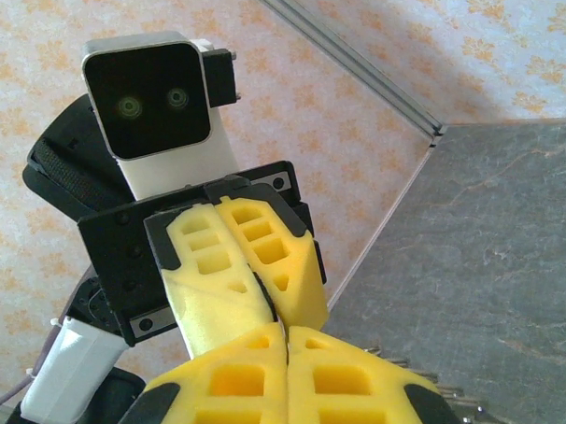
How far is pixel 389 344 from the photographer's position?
0.589 metres

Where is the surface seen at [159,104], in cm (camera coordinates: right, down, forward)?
(-4.8, -4.2, 14.1)

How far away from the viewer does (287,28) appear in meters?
0.734

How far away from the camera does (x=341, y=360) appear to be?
2.83 inches

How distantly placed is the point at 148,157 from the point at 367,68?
70.9 cm

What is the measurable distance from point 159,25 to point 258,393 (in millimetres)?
762

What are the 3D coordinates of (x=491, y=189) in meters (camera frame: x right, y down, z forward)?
(0.333, -0.036, 0.570)

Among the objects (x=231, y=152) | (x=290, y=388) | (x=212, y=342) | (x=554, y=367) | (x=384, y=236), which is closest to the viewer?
(x=290, y=388)

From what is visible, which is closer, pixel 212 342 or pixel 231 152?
pixel 212 342

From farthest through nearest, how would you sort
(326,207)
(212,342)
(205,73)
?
(326,207) > (205,73) > (212,342)

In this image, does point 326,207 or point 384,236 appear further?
point 326,207

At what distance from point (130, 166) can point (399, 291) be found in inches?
22.39

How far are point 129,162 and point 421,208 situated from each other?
2.094 ft

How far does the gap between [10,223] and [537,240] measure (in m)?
0.886

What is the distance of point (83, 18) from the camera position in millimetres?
659

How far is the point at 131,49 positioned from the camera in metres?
0.127

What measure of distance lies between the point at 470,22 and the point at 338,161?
395 mm

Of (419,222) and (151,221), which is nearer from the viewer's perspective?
(151,221)

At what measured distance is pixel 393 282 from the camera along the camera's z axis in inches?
25.87

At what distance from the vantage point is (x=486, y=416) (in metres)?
0.405

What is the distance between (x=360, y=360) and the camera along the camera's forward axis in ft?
0.234

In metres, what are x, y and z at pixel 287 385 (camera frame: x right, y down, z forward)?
(0.001, 0.030, 0.063)

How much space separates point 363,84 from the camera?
79.2 centimetres
